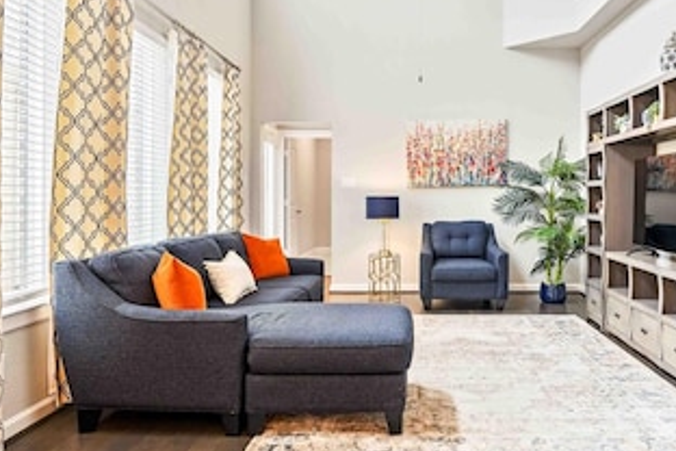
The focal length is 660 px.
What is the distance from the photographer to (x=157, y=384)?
10.6ft

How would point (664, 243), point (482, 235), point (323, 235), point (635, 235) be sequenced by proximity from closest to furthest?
1. point (664, 243)
2. point (635, 235)
3. point (482, 235)
4. point (323, 235)

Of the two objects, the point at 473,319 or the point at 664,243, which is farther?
the point at 473,319

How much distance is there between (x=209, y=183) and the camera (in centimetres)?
634

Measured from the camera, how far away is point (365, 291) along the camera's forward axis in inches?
305

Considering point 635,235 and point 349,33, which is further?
point 349,33

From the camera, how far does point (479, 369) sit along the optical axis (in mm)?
4145

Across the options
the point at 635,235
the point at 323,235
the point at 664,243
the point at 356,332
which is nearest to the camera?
the point at 356,332

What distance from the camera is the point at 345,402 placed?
3.09 meters

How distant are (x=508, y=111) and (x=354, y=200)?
2093 millimetres

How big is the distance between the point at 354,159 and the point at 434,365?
391 centimetres

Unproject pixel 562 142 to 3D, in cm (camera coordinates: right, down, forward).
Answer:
(251, -93, 705)

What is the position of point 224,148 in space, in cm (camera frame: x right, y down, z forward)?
(-107, -75, 654)

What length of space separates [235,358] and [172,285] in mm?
660

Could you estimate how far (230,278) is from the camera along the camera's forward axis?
176 inches

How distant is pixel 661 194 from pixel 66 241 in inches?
148

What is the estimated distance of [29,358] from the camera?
3506 millimetres

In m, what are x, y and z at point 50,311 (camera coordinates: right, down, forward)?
(-1.47, 0.44, 3.66)

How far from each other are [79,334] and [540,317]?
4.00m

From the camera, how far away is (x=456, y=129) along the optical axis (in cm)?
756

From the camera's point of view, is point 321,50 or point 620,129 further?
point 321,50

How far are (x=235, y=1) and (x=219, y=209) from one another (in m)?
2.28

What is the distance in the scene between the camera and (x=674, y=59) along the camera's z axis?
13.6 ft
